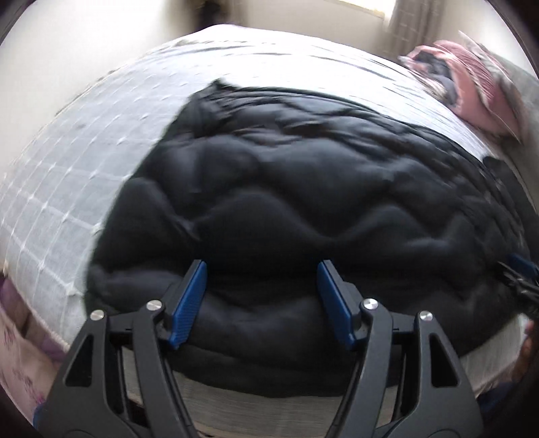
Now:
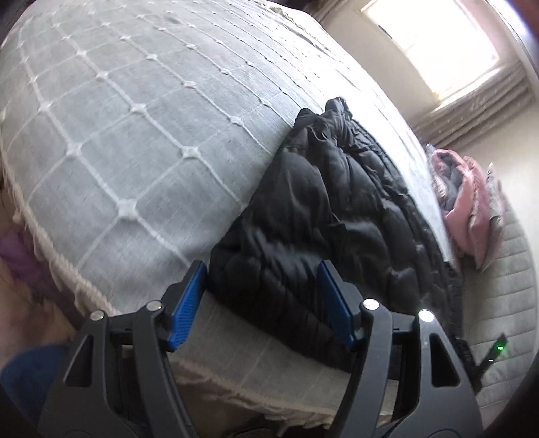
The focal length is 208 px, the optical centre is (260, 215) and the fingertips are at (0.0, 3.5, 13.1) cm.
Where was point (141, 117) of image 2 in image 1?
[68, 221]
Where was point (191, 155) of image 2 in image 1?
[96, 230]
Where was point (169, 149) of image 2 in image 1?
[85, 234]
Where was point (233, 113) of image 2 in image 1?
[127, 172]
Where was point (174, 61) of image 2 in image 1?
[83, 162]
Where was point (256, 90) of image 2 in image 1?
[148, 136]
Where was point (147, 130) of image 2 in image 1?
[72, 228]
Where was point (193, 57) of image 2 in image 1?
[96, 147]
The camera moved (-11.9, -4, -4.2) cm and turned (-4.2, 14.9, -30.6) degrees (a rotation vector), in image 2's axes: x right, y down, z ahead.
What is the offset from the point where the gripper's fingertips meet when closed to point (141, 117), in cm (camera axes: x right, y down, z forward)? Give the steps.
Match in image 1: (68, 221)
Lens distortion: too large to triangulate
Depth ≈ 13.8 cm
Right of the camera ≈ -9.9 cm
Down from the camera ≈ -8.2 cm
From the fingertips = (right, down, depth) - fingertips = (-9.9, -8.2, 13.8) - (0.0, 3.5, 13.1) = (-9.9, -11.7, 0.7) cm
Would closing now pinch that exact spot? no
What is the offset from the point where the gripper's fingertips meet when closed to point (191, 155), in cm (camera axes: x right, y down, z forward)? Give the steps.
Match in image 1: (96, 230)
Lens distortion: too large to triangulate
Depth ≈ 14.9 cm
Right of the camera ≈ -5.3 cm
Down from the camera ≈ -4.6 cm
From the fingertips = (right, down, depth) - fingertips = (-5.3, -4.6, 14.9) - (0.0, 3.5, 13.1) = (-5.3, -8.1, 1.8) cm
Would closing now pinch that exact spot? no
